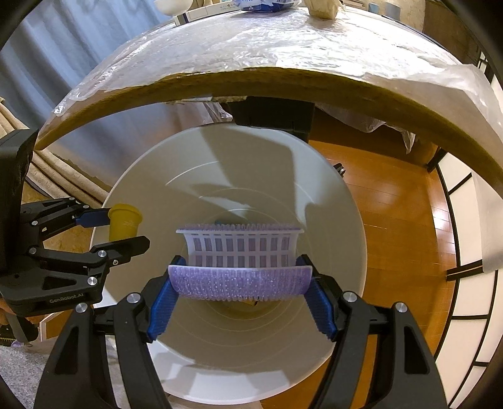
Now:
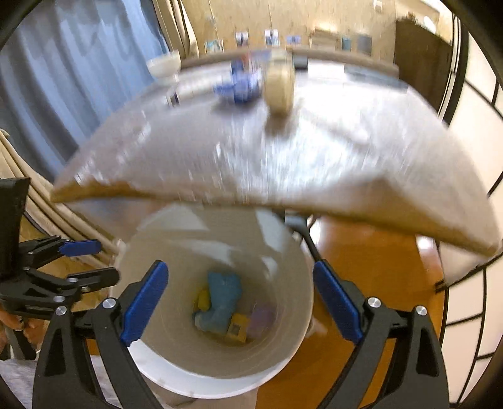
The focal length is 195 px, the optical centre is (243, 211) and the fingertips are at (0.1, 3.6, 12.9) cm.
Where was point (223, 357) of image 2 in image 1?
[229, 336]
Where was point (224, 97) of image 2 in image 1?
[248, 7]
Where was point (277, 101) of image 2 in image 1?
[321, 2]
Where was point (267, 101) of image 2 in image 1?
[306, 4]
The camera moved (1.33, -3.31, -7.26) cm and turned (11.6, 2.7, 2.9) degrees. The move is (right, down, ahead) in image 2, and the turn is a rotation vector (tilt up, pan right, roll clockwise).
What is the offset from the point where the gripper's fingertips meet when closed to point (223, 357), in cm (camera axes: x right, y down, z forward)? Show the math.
In image 1: (229, 336)
Lens distortion: too large to triangulate
Estimated depth ≈ 26.2 cm
Right of the camera ≈ -3.4 cm
Down from the camera ≈ 25.0 cm
Offset = (right, down, depth) - fingertips = (-3.4, 25.0, 26.2) - (0.1, 3.6, 12.9) = (-3.5, 21.4, 13.3) cm
If I closed now, would that point be between the fingertips? no
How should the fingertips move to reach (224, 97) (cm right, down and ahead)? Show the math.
In image 1: (248, 7)
Lens distortion: too large to triangulate
Estimated depth ≈ 22.0 cm
Right of the camera ≈ -2.4 cm
Down from the camera ≈ -14.7 cm
Offset = (right, down, depth) - fingertips = (-2.4, -14.7, 22.0) - (0.1, 3.6, 12.9) = (-2.5, -18.3, 9.1) cm
If I closed now, would that point be between the fingertips? no
